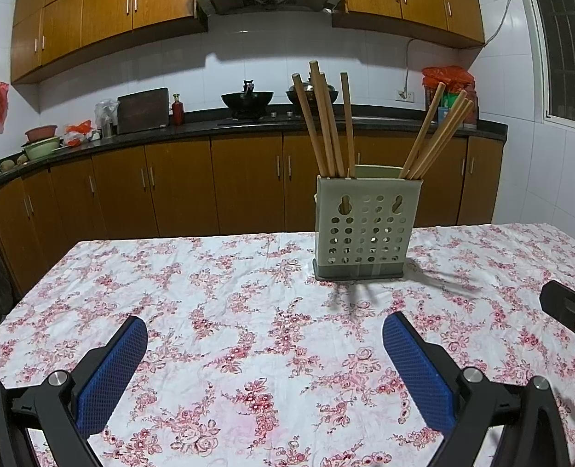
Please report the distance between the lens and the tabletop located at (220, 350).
268 millimetres.
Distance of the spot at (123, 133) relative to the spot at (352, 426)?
2185 millimetres.
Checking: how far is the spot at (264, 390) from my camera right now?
224 millimetres.
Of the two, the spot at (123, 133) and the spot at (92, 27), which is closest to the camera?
The spot at (92, 27).
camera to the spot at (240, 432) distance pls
184 millimetres.
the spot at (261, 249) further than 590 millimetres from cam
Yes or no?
No.
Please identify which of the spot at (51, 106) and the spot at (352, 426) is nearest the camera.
The spot at (352, 426).
